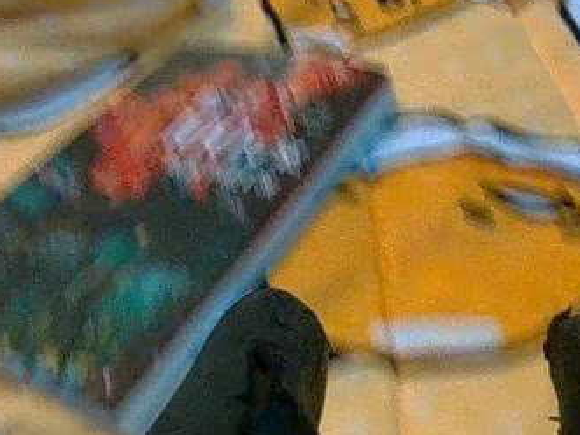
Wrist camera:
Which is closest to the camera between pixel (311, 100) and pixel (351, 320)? pixel (351, 320)
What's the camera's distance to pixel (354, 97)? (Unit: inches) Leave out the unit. 13.3
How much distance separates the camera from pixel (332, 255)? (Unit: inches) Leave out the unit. 11.5
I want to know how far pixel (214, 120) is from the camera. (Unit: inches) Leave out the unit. 13.9
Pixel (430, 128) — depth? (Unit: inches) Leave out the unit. 13.3
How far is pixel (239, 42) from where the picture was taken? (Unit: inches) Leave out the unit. 16.8
